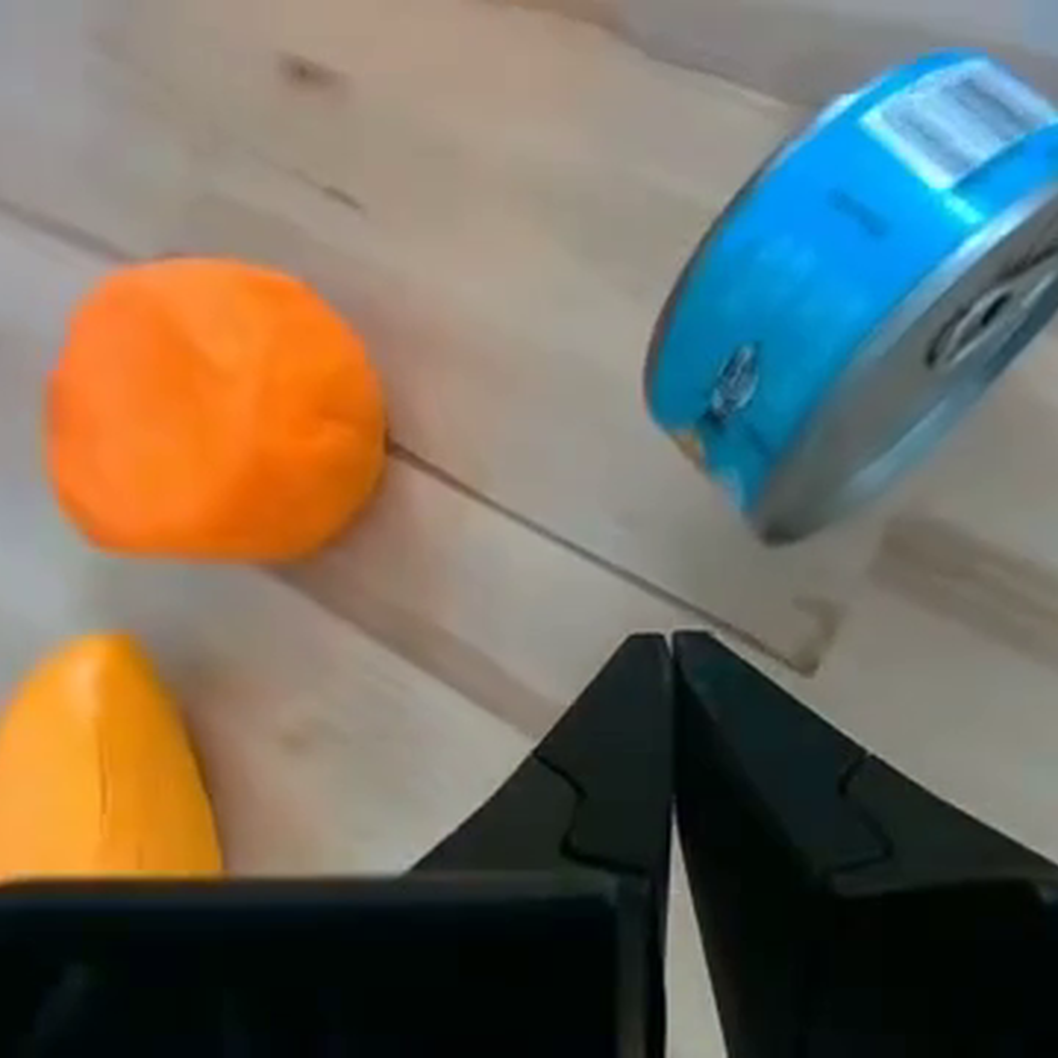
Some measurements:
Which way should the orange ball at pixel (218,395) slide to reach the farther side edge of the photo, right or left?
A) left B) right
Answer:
B
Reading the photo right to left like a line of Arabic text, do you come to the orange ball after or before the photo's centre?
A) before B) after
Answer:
B
